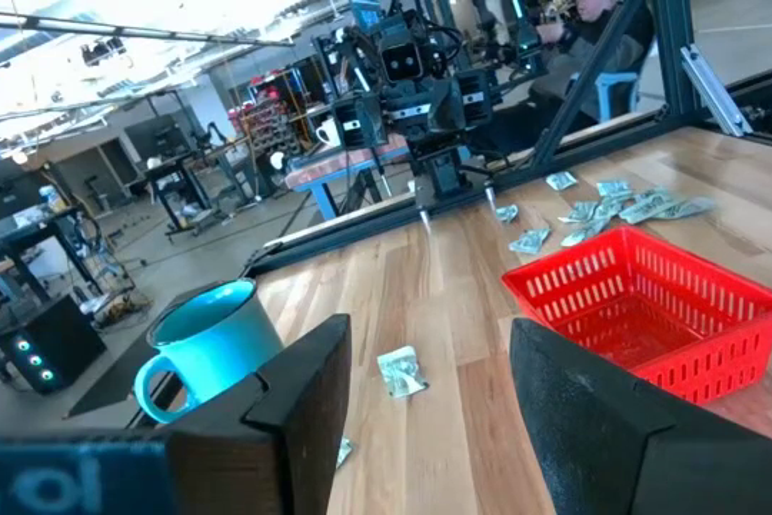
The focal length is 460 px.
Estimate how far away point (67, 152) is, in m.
4.021
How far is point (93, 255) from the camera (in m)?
3.669
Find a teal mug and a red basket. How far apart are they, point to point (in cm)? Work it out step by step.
Teal mug: pixel (216, 341), depth ≈ 41.2 cm
Red basket: pixel (661, 312), depth ≈ 34.3 cm
Gap in the image plane ≈ 35.9 cm
Depth gap = 41.2 − 34.3 = 6.9 cm
Straight-line distance = √(gap in the image plane² + depth gap²) = √(35.9² + 6.9²) = 36.6 cm
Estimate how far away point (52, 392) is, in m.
2.829
